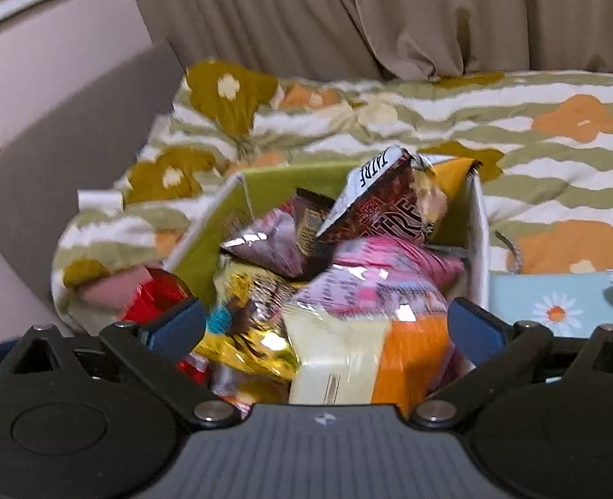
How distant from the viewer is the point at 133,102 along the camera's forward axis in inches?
47.97

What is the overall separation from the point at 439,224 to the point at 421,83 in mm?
960

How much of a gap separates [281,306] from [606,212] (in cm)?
67.0

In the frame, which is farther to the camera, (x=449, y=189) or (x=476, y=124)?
(x=476, y=124)

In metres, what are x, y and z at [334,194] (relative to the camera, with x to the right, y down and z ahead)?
(0.028, -0.055, 0.379)

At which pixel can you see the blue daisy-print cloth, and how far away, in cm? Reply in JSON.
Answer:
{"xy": [546, 300], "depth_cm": 31.2}

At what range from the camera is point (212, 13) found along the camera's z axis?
125.7 centimetres

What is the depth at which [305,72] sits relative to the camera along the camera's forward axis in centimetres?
139.9

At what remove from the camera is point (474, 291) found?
0.228m

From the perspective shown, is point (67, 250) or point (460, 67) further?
point (460, 67)

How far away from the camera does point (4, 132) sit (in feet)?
2.801

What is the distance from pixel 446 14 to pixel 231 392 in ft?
4.075

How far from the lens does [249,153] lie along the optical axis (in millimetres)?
1121

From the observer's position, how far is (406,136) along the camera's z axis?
3.083 feet

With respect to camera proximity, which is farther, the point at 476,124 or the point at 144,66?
the point at 144,66

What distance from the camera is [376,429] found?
5.5 centimetres

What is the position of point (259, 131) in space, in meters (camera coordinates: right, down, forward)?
(-0.145, -0.355, 1.098)

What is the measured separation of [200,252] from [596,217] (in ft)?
2.227
